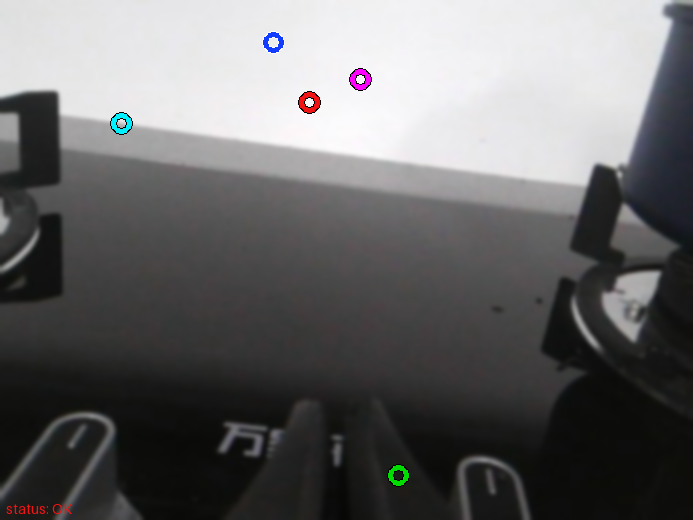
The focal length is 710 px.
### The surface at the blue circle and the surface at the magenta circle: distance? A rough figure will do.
7 centimetres.

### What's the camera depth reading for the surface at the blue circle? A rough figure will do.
53 centimetres.

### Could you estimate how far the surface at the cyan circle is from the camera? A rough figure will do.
56 centimetres.

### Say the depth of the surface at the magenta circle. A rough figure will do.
54 centimetres.

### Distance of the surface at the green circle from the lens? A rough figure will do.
9 centimetres.

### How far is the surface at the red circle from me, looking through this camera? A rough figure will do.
55 centimetres.

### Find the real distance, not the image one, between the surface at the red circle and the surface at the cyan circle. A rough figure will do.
15 centimetres.

